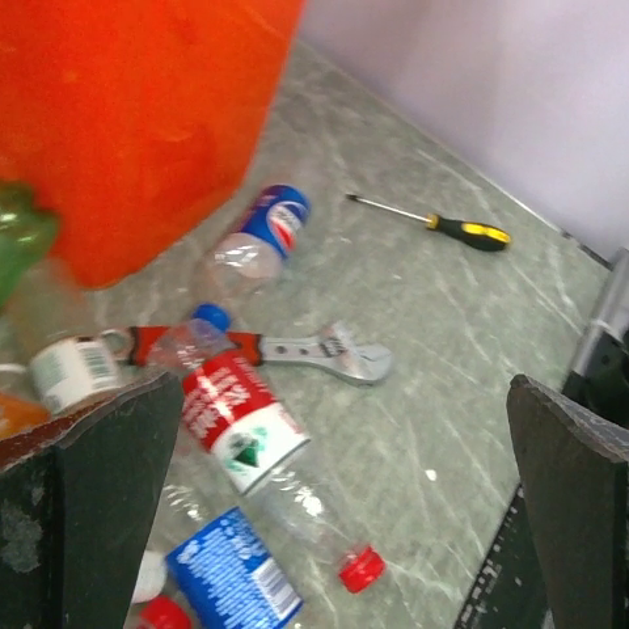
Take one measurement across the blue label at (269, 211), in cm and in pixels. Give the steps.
True size ≈ 4.8 cm
Edges: (254, 202), (299, 229)
Apparent size = √((299 − 254)² + (229 − 202)²) = 52 px
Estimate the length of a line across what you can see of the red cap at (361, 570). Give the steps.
True size ≈ 3.1 cm
Edges: (346, 586), (378, 554)
Apparent size = √((378 − 346)² + (586 − 554)²) = 45 px
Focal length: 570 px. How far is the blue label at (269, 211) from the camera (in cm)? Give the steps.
Depth = focal length × true size / apparent size = 570 × 4.8 / 52 = 52.6 cm
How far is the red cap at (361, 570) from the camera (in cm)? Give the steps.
Depth = focal length × true size / apparent size = 570 × 3.1 / 45 = 39.3 cm
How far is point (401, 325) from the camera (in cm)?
57.5
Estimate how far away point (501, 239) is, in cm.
67.1
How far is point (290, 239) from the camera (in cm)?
52.1
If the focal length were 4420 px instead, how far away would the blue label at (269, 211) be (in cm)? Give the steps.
Depth = focal length × true size / apparent size = 4420 × 4.8 / 52 = 408.0 cm
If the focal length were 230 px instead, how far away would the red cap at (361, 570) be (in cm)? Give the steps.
Depth = focal length × true size / apparent size = 230 × 3.1 / 45 = 15.8 cm
